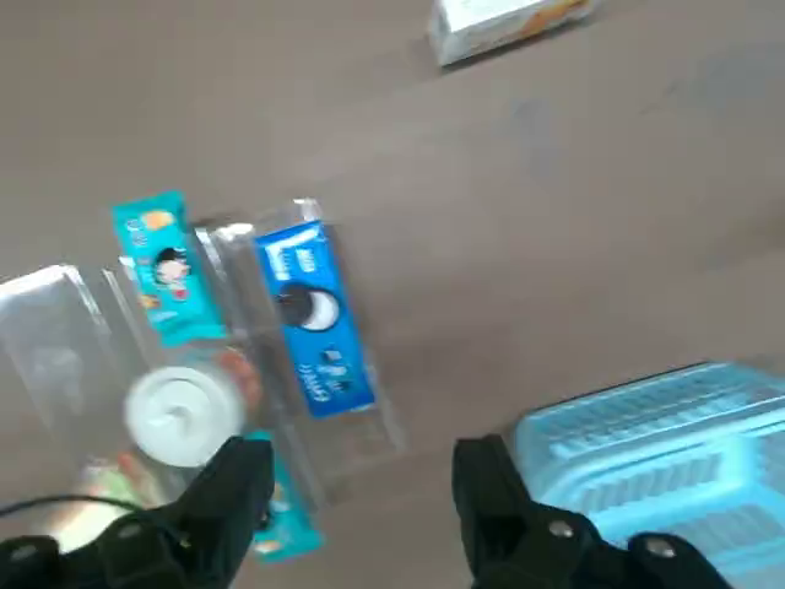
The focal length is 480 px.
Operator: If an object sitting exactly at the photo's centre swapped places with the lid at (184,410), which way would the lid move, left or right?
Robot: Right.
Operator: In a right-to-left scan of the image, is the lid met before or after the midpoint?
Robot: After.
